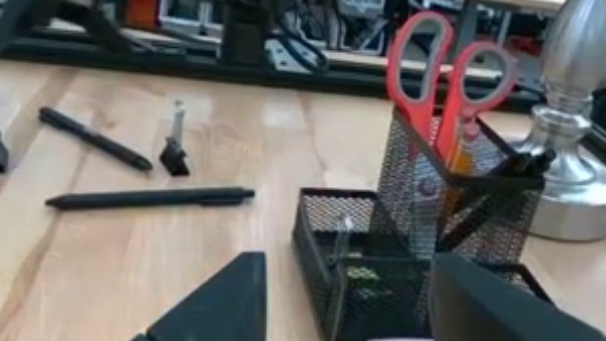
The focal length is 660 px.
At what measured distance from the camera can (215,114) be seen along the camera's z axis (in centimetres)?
62.7

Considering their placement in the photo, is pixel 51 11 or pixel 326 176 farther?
pixel 326 176

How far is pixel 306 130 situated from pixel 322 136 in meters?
0.019

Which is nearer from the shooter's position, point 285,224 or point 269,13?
point 285,224

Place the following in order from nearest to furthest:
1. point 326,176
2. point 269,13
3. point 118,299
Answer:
point 118,299 < point 326,176 < point 269,13

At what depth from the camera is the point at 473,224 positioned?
13.36 inches

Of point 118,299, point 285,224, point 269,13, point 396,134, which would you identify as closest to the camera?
point 118,299

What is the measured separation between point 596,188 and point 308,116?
0.276 m

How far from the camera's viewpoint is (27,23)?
457 millimetres

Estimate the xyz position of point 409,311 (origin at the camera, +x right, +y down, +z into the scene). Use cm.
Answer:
(5.5, 7.3, 34.2)

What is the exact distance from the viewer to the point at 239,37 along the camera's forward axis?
715 millimetres

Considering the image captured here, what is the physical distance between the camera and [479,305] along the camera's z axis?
8.5 cm

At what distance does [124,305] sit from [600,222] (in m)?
0.352

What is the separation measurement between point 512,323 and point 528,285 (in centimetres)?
28.8

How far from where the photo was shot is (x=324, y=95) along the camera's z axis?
0.726m

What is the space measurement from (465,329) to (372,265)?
0.242 meters

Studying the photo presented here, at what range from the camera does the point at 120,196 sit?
1.450 ft

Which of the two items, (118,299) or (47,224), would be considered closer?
(118,299)

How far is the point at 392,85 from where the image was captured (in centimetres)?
40.0

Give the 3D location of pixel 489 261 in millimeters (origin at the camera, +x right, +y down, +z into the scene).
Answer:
(98, 48, 349)

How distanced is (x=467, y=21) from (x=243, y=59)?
2.010m

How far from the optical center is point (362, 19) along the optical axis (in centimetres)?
224.0

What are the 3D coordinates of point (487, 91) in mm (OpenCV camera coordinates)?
(212, -91, 758)
